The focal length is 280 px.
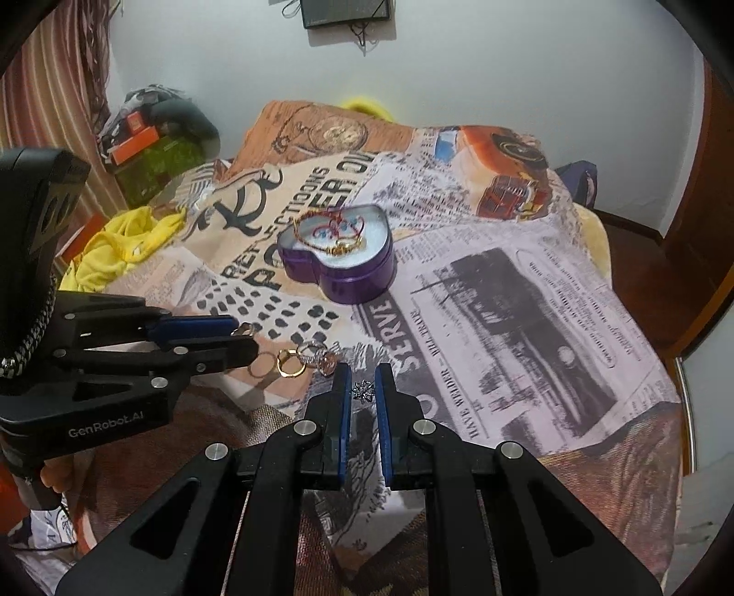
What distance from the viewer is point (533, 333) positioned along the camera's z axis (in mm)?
166

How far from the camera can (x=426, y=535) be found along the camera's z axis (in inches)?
3.59

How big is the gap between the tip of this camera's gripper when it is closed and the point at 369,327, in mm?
68

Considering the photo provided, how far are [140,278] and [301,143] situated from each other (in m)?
0.439

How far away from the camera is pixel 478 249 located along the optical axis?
0.783ft

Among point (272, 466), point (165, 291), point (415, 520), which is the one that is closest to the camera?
point (272, 466)

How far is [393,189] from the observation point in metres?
0.315

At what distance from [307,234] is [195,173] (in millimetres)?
1049

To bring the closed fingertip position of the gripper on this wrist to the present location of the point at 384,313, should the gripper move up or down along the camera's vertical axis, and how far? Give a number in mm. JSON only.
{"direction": "up", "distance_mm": 29}

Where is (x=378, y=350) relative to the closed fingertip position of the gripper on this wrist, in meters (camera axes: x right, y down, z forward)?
(0.011, -0.007, 0.049)

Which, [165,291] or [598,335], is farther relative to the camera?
[165,291]

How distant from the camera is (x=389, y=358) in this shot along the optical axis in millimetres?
172

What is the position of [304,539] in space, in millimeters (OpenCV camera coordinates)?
(-25, 111, 97)

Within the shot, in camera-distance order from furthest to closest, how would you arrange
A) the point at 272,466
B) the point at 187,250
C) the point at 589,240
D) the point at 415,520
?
the point at 589,240 > the point at 187,250 > the point at 415,520 > the point at 272,466

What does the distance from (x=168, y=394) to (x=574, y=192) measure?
1.472 m

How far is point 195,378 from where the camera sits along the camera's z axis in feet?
0.530

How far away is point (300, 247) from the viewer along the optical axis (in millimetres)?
224

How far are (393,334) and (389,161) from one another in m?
0.282

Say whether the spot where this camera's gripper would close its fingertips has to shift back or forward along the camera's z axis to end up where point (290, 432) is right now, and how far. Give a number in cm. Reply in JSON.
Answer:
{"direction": "back", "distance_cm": 5.2}

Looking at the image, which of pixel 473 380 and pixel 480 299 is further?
pixel 480 299

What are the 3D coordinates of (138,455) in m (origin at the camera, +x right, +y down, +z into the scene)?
(-0.134, 0.093, 0.115)

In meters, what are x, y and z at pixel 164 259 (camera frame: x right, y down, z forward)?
(-0.190, -0.043, 0.229)

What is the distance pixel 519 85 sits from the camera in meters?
0.869

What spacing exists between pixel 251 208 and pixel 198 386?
0.786 feet

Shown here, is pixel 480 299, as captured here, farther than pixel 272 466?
Yes

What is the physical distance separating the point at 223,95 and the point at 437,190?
1.609 m

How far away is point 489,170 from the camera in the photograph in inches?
18.64
